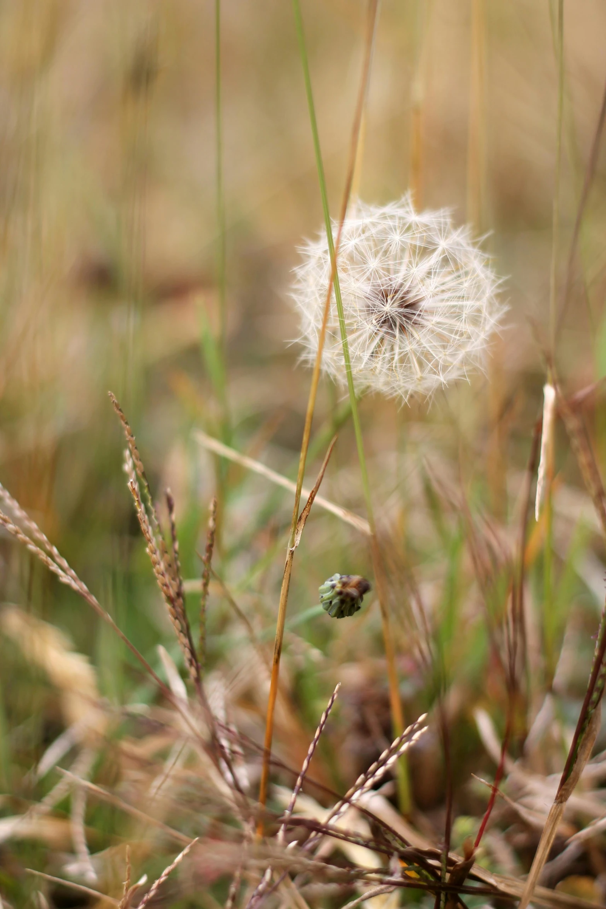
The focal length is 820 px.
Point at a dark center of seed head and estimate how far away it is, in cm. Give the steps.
Position in the image: (394, 308)
Opposite edges: (370, 292), (418, 323)
Span in the image = √((418 - 370)² + (323 - 292)²) = 57 px
Actual span ≈ 1.2 cm
Depth = focal length × actual span / span in the image = 820 × 1.2 / 57 = 17.3 cm
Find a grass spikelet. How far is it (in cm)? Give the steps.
Position in the image: (207, 581)
Opposite edges: (202, 670), (214, 495)
Span in the image = √((214 - 202)² + (670 - 495)²) = 175 px
Actual span ≈ 3.0 cm
Depth = focal length × actual span / span in the image = 820 × 3.0 / 175 = 14.1 cm
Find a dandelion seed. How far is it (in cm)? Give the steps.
Position in the image: (399, 301)
Opposite edges: (295, 274), (497, 323)
Span in the image = √((497 - 295)² + (323 - 274)²) = 208 px
Actual span ≈ 4.3 cm
Depth = focal length × actual span / span in the image = 820 × 4.3 / 208 = 17.0 cm
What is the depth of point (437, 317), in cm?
16.8
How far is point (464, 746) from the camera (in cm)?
21.3
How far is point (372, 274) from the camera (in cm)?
17.1
